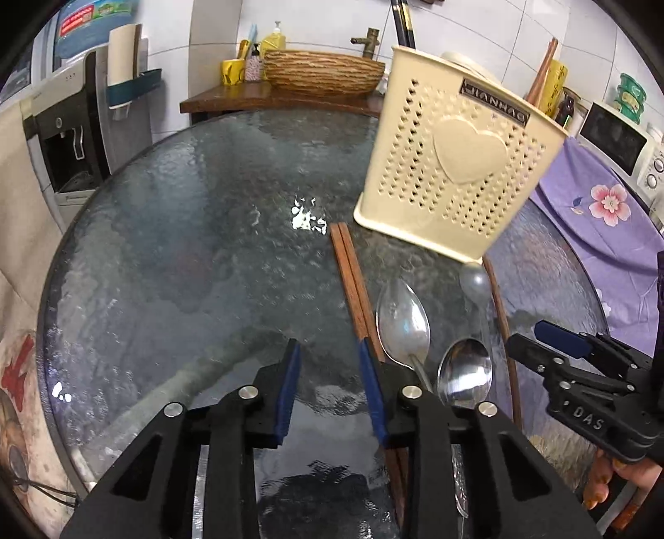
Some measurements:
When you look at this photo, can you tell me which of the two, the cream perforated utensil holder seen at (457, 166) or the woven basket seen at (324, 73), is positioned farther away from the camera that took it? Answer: The woven basket.
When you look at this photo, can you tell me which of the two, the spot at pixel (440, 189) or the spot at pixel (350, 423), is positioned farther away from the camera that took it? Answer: The spot at pixel (440, 189).
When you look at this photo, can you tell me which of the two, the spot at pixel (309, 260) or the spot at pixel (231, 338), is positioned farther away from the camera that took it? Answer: The spot at pixel (309, 260).
